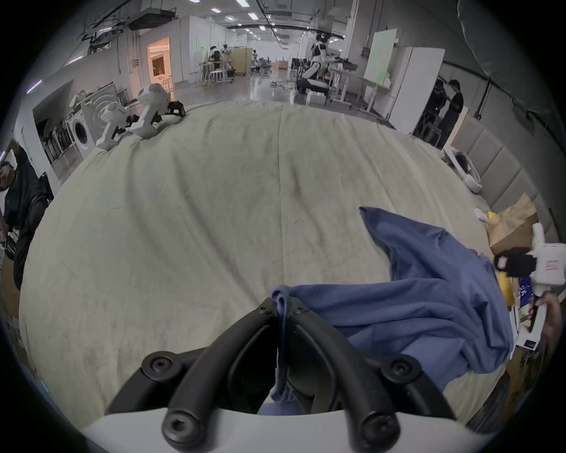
Prompt: need distance the surface at 229,159 to the surface at 191,132
Response: 217 millimetres

Prompt: the surface at 250,132 further from lens than the surface at 300,338
Answer yes or no.
Response: yes

Prompt: What distance separates the surface at 229,159 from the camera?
Response: 307 millimetres

Prompt: What's nearer the camera in this picture, the surface at 421,248 or the surface at 191,132?
Response: the surface at 421,248

Prompt: Distance of the surface at 201,111 from the lens?
Response: 507 millimetres

